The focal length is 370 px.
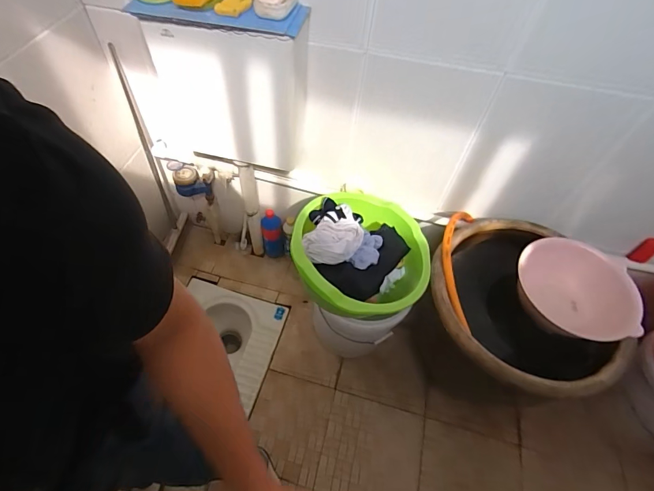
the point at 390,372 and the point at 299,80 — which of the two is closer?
the point at 299,80

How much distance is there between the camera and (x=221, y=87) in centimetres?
110.6

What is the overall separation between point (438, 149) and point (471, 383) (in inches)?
37.93

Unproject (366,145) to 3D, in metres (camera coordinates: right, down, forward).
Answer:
(0.118, -0.314, 1.179)

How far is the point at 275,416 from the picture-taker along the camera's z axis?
4.597 ft

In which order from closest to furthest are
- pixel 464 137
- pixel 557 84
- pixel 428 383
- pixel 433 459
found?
pixel 557 84, pixel 464 137, pixel 433 459, pixel 428 383

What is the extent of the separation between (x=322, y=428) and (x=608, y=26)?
142.0cm

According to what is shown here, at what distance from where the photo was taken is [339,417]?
145.1cm

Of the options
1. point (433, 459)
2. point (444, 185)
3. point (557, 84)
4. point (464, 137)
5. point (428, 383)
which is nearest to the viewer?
point (557, 84)

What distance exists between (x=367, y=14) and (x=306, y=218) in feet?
1.678

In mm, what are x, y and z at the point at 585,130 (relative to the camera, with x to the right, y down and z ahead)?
(584, -262, 894)

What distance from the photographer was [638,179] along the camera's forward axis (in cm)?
95.6

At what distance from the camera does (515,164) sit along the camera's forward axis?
40.80 inches

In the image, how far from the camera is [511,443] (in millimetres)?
1382

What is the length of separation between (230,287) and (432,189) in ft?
3.320

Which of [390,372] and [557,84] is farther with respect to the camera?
[390,372]

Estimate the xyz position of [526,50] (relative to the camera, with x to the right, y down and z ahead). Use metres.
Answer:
(0.392, -0.387, 0.769)

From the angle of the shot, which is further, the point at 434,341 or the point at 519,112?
the point at 434,341

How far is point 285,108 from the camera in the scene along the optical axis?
1.149m

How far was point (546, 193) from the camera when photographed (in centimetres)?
113.7

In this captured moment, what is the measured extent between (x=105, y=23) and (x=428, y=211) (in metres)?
1.104

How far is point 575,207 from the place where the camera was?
112.8 centimetres

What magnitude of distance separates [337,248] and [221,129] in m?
0.652
